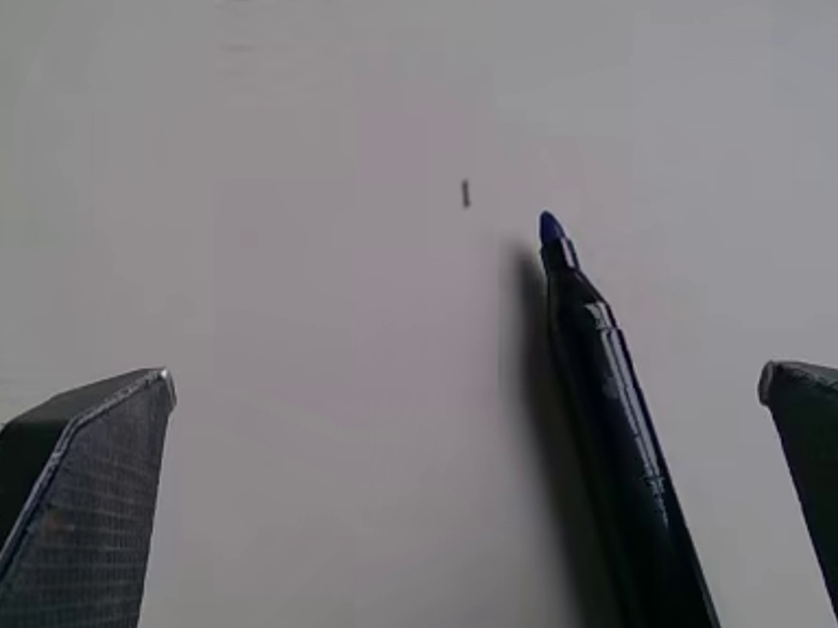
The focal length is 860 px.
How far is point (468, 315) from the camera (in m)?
0.133
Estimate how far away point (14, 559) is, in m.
0.062
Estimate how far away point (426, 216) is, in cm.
14.3
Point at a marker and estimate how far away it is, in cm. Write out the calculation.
Pixel: (638, 485)
Edges: (608, 564), (689, 538)
Size in pixels = √((689 - 608)² + (564 - 538)²) = 85 px
Physical size ≈ 1.1 cm
Depth = focal length × physical size / size in pixels = 860 × 1.1 / 85 = 11.1 cm
